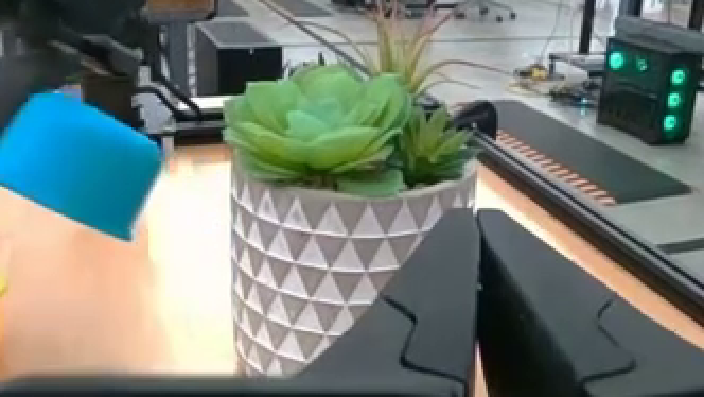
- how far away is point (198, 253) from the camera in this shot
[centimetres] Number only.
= 52.7
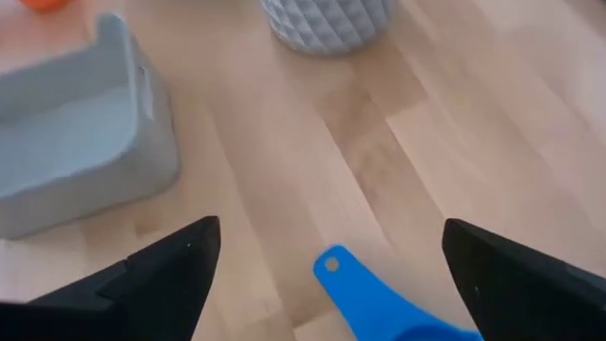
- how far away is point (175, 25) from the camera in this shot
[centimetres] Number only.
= 36.6
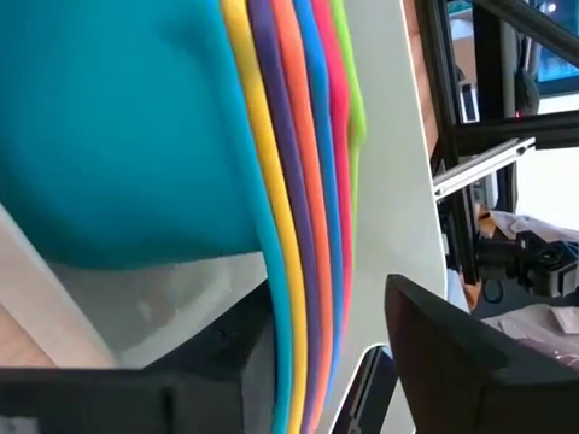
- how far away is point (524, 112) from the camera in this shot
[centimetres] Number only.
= 77.2
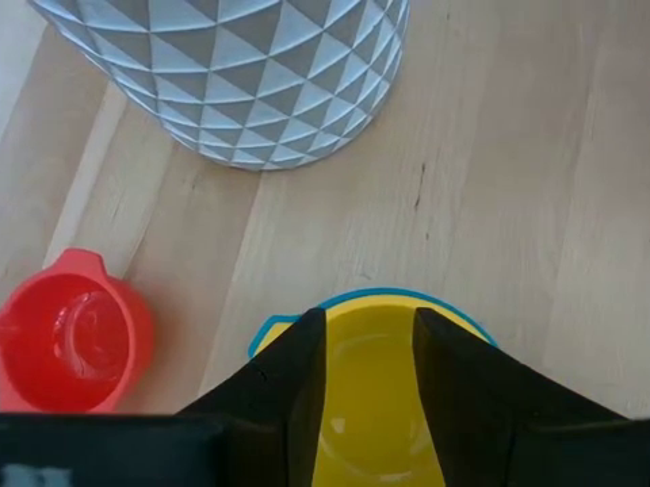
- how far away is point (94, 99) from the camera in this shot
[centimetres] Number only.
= 23.3
